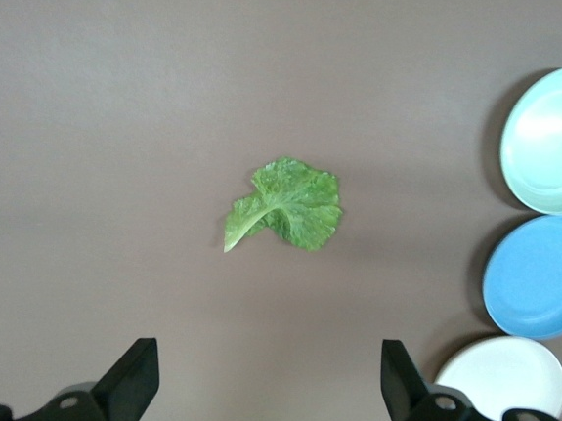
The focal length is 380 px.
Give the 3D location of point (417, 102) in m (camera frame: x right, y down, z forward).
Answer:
(0.183, -0.145, 0.502)

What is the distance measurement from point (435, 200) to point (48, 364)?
61.2 cm

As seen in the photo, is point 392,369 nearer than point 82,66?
Yes

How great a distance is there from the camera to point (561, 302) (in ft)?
1.881

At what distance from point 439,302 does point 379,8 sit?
42.5 centimetres

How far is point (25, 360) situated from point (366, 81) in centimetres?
62.0

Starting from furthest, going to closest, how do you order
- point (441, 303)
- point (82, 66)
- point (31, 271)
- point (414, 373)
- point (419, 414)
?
point (441, 303)
point (31, 271)
point (82, 66)
point (414, 373)
point (419, 414)

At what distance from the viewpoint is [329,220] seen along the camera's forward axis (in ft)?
1.692

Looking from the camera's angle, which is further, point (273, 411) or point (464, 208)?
point (273, 411)

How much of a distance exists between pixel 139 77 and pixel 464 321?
586 millimetres

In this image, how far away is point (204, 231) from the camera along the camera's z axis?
52.6cm

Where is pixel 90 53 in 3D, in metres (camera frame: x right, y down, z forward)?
(-0.230, -0.190, 0.466)

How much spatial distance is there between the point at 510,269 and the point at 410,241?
165 mm

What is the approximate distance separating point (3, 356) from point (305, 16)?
0.627 meters

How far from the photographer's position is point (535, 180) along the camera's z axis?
526 mm

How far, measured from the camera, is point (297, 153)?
50.9cm

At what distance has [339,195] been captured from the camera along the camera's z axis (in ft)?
1.725

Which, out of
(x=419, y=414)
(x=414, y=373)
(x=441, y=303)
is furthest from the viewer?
(x=441, y=303)

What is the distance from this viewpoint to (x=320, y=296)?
1.830 ft

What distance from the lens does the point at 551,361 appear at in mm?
582

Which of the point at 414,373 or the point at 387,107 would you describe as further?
the point at 387,107

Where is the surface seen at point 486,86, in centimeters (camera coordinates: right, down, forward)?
(27.7, -16.7, 50.2)

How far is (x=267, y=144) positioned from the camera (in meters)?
0.504
